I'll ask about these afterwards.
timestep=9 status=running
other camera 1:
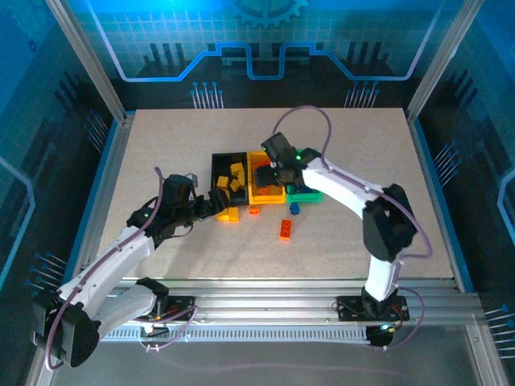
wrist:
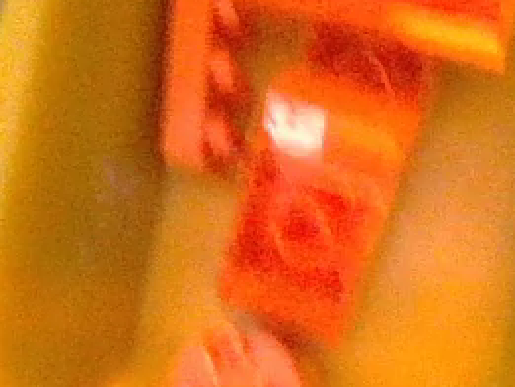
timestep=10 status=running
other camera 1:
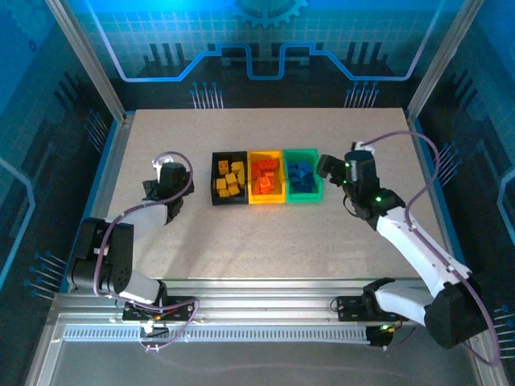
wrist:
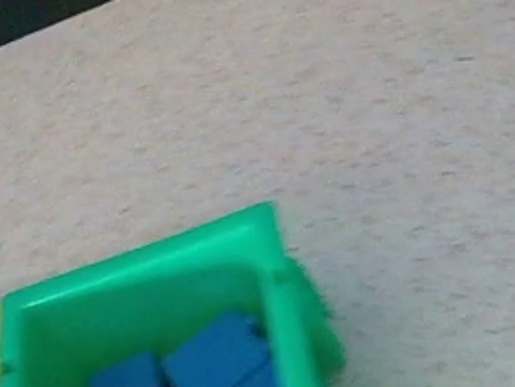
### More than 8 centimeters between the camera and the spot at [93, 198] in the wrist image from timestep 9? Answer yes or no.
Yes

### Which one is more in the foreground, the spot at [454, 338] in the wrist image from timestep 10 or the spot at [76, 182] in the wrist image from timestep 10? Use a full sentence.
Of the spot at [454, 338] in the wrist image from timestep 10 and the spot at [76, 182] in the wrist image from timestep 10, nearest the camera position is the spot at [454, 338] in the wrist image from timestep 10.

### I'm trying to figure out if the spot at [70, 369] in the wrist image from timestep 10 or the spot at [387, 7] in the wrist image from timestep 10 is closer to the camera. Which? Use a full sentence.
Of the spot at [70, 369] in the wrist image from timestep 10 and the spot at [387, 7] in the wrist image from timestep 10, the one in front from the camera's view is the spot at [70, 369] in the wrist image from timestep 10.

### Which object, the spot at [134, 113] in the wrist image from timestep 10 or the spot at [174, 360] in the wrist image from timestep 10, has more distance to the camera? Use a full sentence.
Out of the spot at [134, 113] in the wrist image from timestep 10 and the spot at [174, 360] in the wrist image from timestep 10, the one further from the camera is the spot at [134, 113] in the wrist image from timestep 10.

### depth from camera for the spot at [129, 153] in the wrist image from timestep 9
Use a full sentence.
The camera sees the spot at [129, 153] in the wrist image from timestep 9 at a depth of 18.4 centimeters.

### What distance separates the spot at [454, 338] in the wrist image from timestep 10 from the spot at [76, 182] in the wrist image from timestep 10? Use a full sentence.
The distance from the spot at [454, 338] in the wrist image from timestep 10 to the spot at [76, 182] in the wrist image from timestep 10 is 24.4 centimeters.

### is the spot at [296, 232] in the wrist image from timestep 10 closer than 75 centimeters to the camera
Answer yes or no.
Yes

